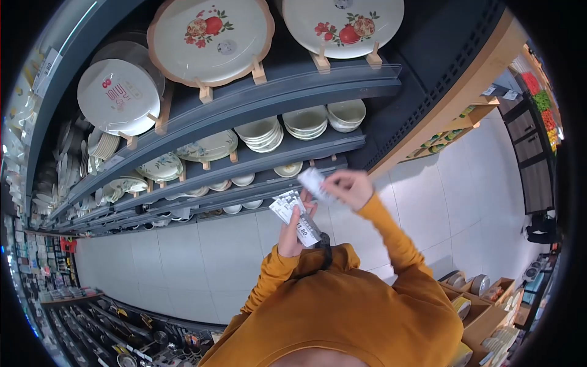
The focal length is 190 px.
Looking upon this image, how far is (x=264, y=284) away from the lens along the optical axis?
0.38 meters

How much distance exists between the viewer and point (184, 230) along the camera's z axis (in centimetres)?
159.3

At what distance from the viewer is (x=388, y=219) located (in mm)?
323

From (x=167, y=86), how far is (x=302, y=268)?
612 mm

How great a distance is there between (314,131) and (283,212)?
0.25 m

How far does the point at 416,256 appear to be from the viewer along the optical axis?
0.32 meters

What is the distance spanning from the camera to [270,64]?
0.30 meters

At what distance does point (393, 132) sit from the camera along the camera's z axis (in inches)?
15.82

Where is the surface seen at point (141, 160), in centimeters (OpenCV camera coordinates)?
(-33.2, -6.4, 34.4)

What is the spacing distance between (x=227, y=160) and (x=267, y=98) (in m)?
0.36

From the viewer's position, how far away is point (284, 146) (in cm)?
56.0

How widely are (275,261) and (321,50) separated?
0.41 metres

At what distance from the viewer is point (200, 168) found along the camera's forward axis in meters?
0.61

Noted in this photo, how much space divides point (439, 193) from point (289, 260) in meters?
1.78

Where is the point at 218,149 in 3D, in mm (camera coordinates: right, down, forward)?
(-211, -125, 581)

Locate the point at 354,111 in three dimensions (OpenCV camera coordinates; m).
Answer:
(0.218, -0.233, 0.514)

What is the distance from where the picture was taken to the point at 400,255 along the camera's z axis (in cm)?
33.0
